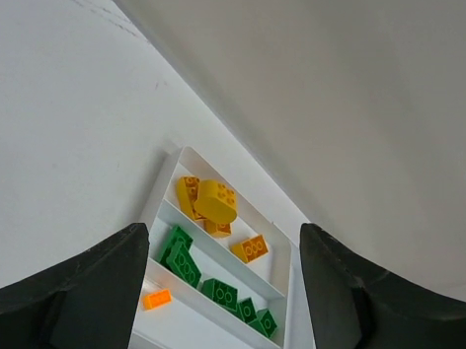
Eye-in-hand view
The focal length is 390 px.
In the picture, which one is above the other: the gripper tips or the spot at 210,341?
the gripper tips

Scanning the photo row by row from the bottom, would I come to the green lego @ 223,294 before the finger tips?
yes

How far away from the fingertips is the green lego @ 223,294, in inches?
14.5in

